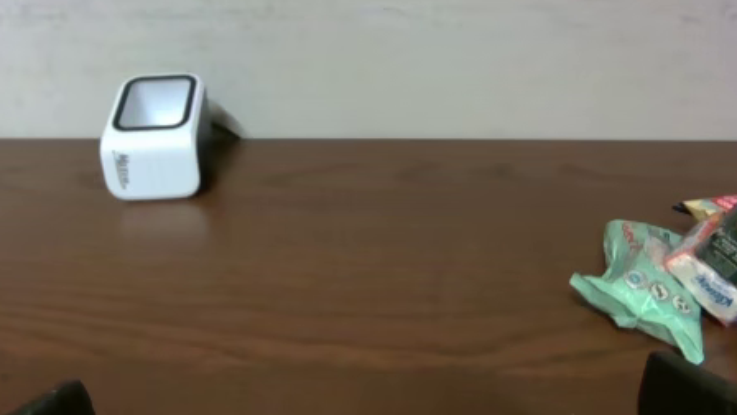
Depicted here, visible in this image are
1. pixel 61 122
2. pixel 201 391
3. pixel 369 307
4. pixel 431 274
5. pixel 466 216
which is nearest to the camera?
pixel 201 391

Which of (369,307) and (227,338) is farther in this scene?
(369,307)

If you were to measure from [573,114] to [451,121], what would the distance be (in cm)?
13.1

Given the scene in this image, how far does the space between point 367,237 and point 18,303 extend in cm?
26.4

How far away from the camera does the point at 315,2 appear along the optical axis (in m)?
0.544

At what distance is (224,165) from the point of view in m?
0.567

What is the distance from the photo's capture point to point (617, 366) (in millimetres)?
322

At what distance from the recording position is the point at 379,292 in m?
0.384

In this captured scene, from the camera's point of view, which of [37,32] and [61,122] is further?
[61,122]

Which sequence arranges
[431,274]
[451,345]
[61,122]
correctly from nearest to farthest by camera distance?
[451,345]
[431,274]
[61,122]

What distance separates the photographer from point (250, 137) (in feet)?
2.054

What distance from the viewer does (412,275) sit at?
0.400 metres

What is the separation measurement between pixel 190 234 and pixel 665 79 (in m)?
0.500

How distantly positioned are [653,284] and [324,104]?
0.382m

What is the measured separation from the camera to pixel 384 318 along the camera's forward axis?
360 mm

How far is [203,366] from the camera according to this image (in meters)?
0.323

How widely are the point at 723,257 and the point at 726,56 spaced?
316 mm

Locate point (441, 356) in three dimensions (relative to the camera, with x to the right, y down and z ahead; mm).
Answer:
(45, 92, 330)

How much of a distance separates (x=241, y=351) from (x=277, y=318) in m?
0.036

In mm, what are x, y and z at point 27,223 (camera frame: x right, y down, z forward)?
(-308, 14, 469)

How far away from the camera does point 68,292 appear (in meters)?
0.383

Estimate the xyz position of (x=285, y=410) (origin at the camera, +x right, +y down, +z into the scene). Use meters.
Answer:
(-0.046, 0.114, 0.294)

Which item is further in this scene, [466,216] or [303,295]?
[466,216]
